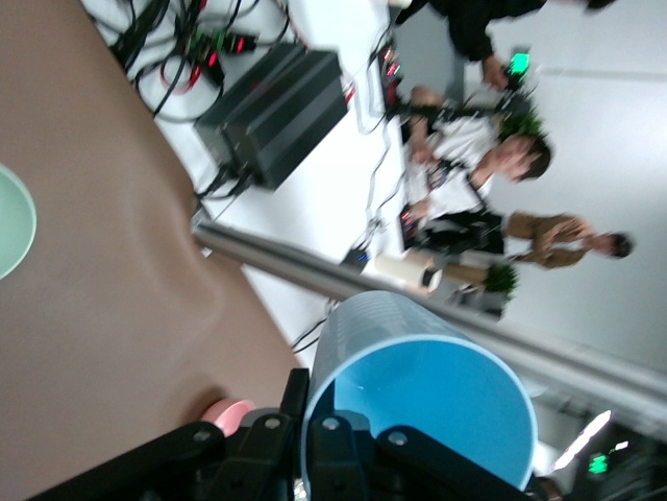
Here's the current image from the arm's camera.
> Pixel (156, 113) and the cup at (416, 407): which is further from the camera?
Comparing how far pixel (156, 113) and the cup at (416, 407) are from the camera, the farther is pixel (156, 113).
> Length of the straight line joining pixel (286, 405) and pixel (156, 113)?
The 3D distance between pixel (286, 405) and pixel (156, 113) comes to 21.0 inches.
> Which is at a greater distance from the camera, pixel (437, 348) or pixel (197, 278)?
For pixel (437, 348) versus pixel (197, 278), the deeper object is pixel (197, 278).
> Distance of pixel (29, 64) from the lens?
Pixel (29, 64) sits 16.3 inches from the camera.
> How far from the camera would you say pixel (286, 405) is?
Relative to the camera, pixel (286, 405) sits at a depth of 5.2 inches.
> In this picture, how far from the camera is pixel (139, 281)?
Looking through the camera, pixel (139, 281) is about 23.4 inches away.
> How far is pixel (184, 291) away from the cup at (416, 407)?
Pixel (184, 291) and the cup at (416, 407) sit about 21.7 inches from each other.
